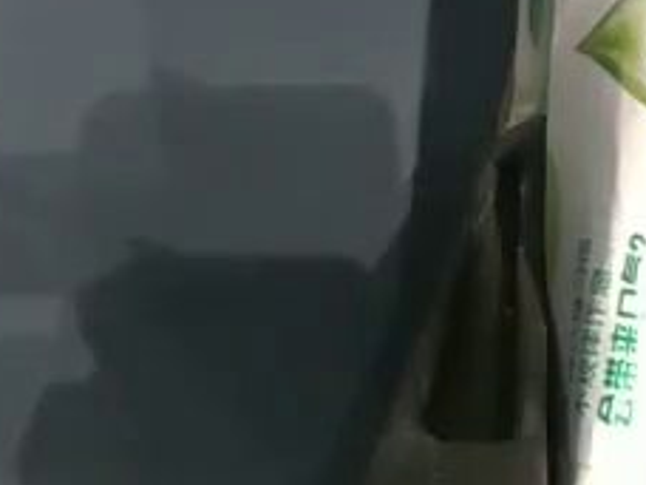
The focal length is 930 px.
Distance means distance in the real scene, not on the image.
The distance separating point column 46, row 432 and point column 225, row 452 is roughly 0.028 meters.
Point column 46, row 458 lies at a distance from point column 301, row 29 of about 0.077 meters.
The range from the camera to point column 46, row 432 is 0.158 meters.
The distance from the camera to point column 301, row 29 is 0.149 meters.
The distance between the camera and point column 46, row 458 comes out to 0.158 meters.
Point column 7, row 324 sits 0.160 meters from the camera.
